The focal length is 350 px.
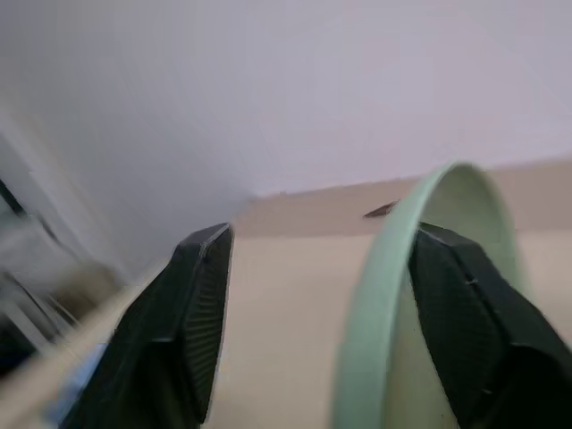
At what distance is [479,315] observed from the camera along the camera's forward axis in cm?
6.3

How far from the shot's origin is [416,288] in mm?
86

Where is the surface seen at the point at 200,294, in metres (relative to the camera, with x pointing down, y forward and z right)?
(0.016, 0.070, -0.016)

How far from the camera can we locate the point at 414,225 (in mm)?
91

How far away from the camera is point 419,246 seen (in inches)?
3.36

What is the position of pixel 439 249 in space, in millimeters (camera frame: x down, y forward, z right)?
(8, 76, 34)

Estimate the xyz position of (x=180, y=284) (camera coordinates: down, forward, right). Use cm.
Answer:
(1.3, 6.7, -1.9)

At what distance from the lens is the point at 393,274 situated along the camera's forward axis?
0.275 feet

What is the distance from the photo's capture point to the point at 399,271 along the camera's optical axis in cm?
8.4

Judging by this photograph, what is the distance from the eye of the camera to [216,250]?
0.083 metres

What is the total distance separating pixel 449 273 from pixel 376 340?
2.1cm

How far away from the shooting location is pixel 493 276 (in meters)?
0.067

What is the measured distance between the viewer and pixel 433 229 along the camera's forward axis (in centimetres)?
8.6
